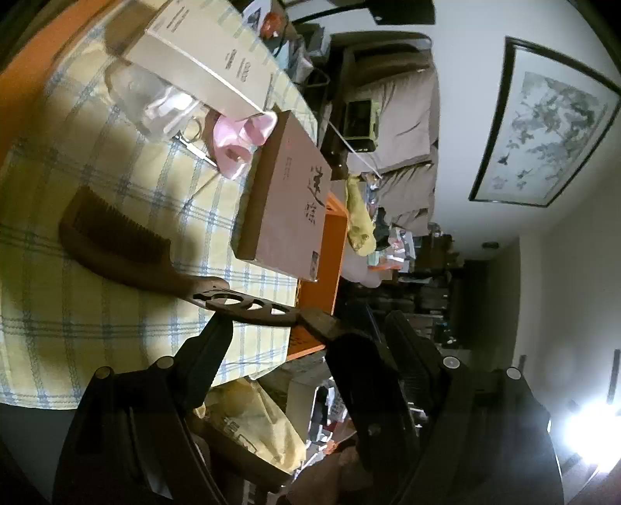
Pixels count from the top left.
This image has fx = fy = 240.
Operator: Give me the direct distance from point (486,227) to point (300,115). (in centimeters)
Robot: approximately 294.8 centimetres
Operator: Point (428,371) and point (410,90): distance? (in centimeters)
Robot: approximately 97.5 centimetres
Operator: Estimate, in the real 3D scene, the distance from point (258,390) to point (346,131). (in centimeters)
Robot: approximately 80.0 centimetres
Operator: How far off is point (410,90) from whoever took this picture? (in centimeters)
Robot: approximately 70.5 centimetres
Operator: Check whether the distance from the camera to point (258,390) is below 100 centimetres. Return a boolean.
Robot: true
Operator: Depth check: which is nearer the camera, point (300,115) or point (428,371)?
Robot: point (428,371)
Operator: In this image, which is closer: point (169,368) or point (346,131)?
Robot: point (169,368)
